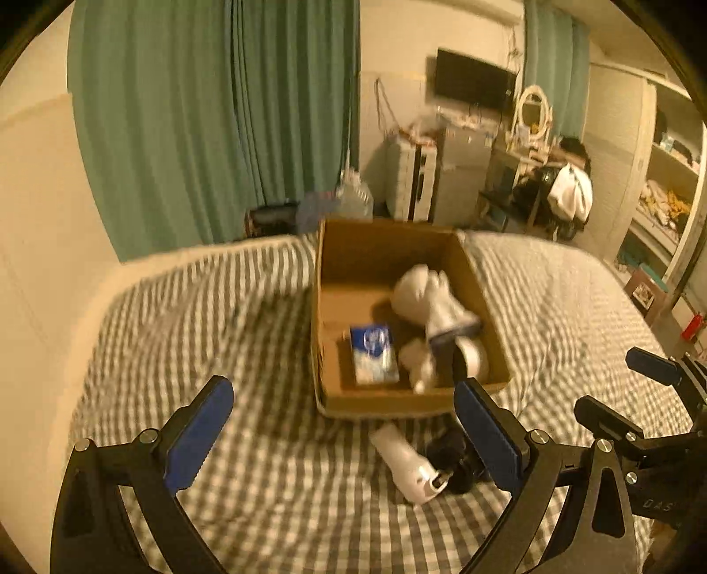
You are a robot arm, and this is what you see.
- Depth of the blue-and-white packet at (374,360) from the viewer in mm? Just the number.
= 312
- Distance from the white plush toy at (435,309) to the surface at (408,335) in mm? Just the number.
= 74
- Please give distance of the white cylindrical bottle at (404,463) from the open brown cardboard box at (392,403). Give it in mm. Just the number.
= 86
- I'd like to know which is nearer the camera: the open brown cardboard box at (392,403) or the surface at (344,130).
= open brown cardboard box at (392,403)
- Taking 98 millimeters as the threshold, is the white cylindrical bottle at (404,463) beyond it from the camera?
= Yes
